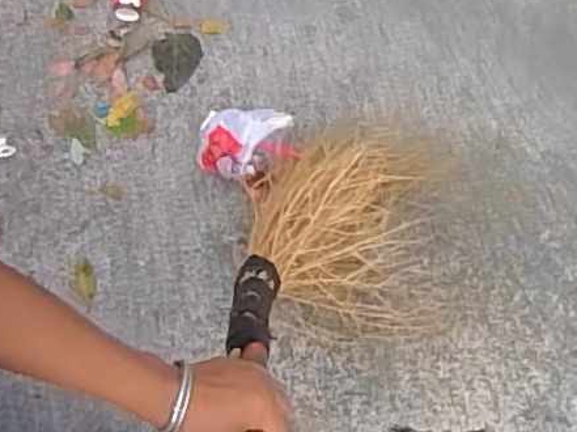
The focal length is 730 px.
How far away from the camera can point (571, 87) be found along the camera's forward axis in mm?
1749

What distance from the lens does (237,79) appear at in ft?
5.442

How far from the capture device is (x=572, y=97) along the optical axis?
173.4cm

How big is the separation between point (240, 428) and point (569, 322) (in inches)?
44.41

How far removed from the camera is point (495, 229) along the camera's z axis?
1572 mm

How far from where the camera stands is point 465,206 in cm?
157.5

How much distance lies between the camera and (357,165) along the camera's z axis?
4.209 ft

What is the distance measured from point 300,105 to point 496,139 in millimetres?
445

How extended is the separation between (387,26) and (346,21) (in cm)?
9.9

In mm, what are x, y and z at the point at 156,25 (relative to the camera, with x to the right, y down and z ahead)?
(-309, -445, 1695)

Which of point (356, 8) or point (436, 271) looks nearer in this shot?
point (436, 271)

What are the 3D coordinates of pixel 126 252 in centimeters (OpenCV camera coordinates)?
(-32.9, 7.3, 147.3)

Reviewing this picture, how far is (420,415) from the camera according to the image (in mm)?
1407

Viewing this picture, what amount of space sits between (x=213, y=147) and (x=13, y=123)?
0.451 metres

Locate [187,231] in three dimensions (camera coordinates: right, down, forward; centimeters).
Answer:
(-20.7, 3.1, 150.1)

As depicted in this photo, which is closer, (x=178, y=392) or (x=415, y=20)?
(x=178, y=392)

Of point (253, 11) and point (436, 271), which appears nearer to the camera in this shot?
point (436, 271)

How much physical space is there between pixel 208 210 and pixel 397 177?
396 mm

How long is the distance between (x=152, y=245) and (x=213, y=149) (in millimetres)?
233

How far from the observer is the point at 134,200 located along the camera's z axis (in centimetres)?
152.7

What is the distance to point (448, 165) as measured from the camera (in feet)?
5.267

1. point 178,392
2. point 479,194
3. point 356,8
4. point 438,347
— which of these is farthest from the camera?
point 356,8

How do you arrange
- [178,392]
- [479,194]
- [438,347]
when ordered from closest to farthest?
[178,392], [438,347], [479,194]
